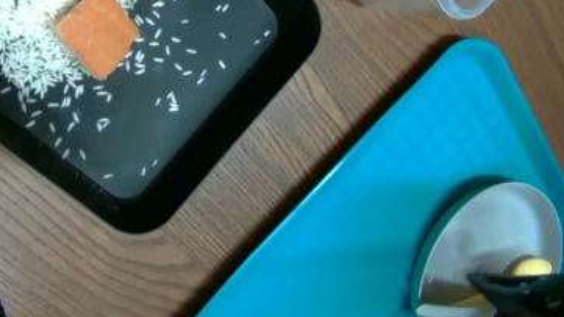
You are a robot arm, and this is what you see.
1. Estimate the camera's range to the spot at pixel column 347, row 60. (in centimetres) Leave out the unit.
38.8
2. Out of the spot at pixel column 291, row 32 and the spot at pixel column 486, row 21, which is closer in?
spot at pixel column 291, row 32
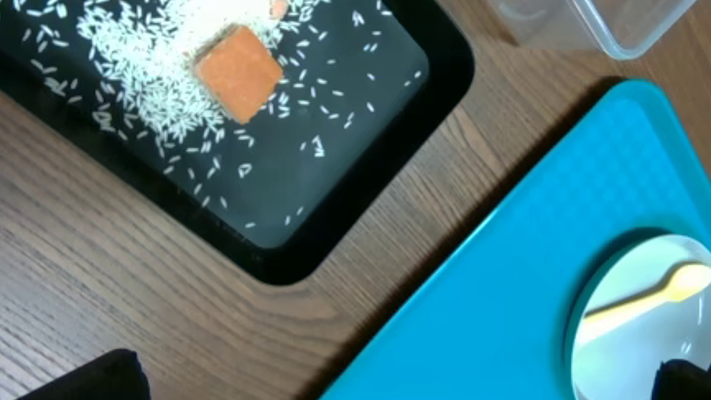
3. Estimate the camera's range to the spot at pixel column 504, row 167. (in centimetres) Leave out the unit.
38.9
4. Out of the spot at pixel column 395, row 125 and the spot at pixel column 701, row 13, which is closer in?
spot at pixel column 395, row 125
